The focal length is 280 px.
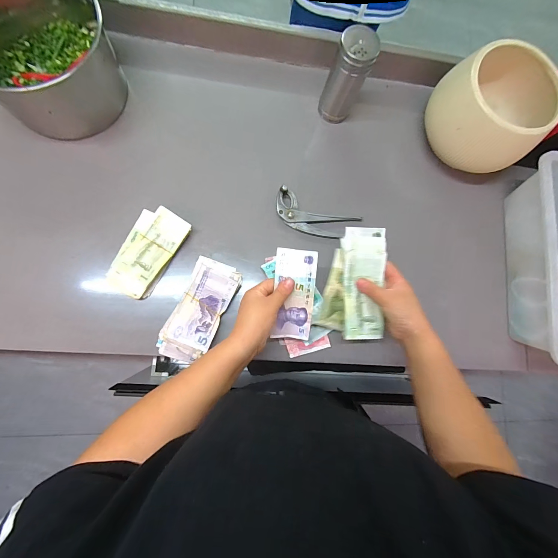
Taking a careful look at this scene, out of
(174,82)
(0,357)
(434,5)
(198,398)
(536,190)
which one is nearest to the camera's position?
(198,398)

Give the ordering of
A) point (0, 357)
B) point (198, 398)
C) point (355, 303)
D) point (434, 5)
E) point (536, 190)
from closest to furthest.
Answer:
point (198, 398) < point (355, 303) < point (536, 190) < point (0, 357) < point (434, 5)

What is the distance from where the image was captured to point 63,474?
0.26 metres

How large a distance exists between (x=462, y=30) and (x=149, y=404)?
214.8cm

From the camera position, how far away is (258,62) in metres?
0.56

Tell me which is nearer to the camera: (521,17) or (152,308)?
(152,308)

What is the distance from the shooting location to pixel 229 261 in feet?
1.60

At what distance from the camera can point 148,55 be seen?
1.669 ft

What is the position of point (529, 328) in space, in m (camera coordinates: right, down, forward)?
(0.413, 0.082, 0.465)

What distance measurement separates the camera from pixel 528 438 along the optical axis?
1.23 m

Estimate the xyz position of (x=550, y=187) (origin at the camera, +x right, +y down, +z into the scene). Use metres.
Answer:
(0.425, -0.144, 0.442)

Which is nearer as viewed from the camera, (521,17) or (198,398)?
(198,398)

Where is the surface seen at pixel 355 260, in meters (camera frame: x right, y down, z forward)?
(0.114, -0.028, 0.418)

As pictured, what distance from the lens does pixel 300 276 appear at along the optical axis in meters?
0.41

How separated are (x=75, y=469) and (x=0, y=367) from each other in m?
1.24

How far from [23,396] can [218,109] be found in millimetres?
1287

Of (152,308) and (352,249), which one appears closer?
(352,249)

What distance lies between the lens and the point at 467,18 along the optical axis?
1432 millimetres

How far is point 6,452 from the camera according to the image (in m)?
1.05

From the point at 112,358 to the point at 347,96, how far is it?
3.928ft

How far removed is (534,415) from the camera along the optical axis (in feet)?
4.05

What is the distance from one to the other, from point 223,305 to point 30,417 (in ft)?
3.84

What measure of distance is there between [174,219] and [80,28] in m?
0.35
